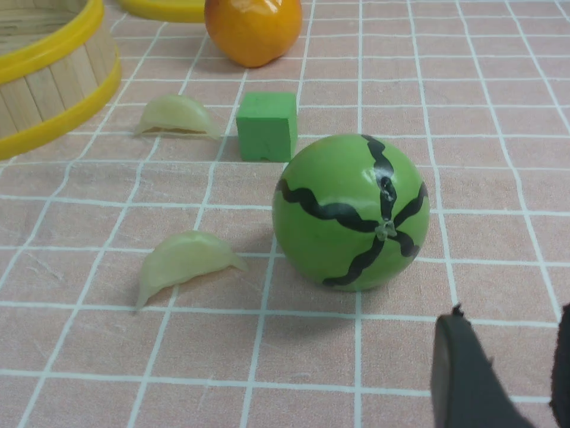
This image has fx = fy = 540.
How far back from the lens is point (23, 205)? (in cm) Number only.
34.6
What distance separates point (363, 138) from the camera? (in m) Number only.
0.251
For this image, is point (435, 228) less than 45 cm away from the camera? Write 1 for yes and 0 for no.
1
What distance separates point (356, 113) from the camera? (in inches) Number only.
15.9
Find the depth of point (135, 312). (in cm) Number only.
27.7
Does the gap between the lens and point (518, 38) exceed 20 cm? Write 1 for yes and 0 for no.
1
